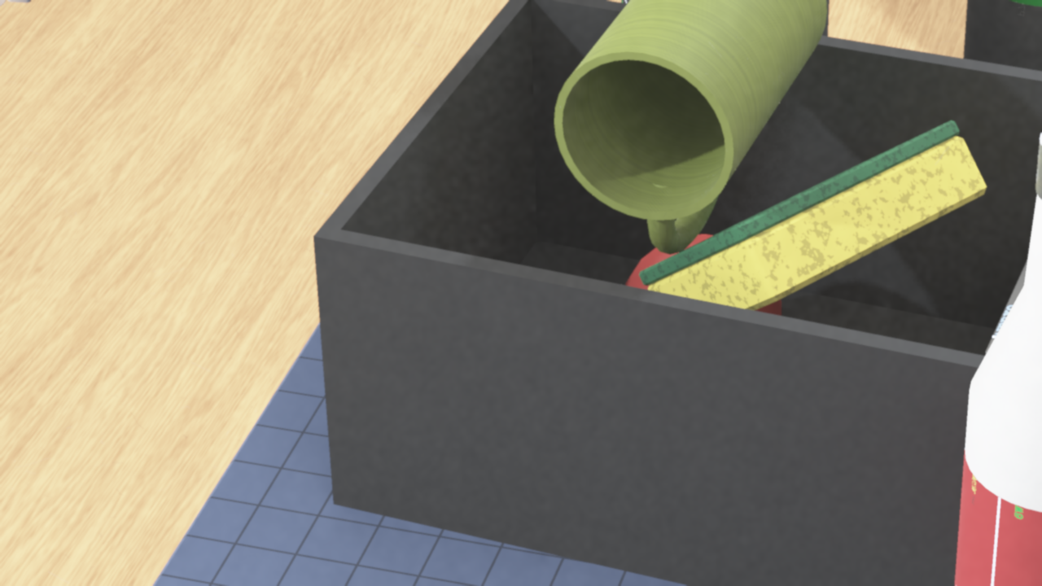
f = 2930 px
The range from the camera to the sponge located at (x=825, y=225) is 105.0 cm.
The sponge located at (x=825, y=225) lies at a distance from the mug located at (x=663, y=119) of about 7.9 cm.
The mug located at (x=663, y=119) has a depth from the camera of 108.8 cm.
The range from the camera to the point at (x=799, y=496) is 101.8 cm.
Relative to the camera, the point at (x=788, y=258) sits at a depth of 103.8 cm.
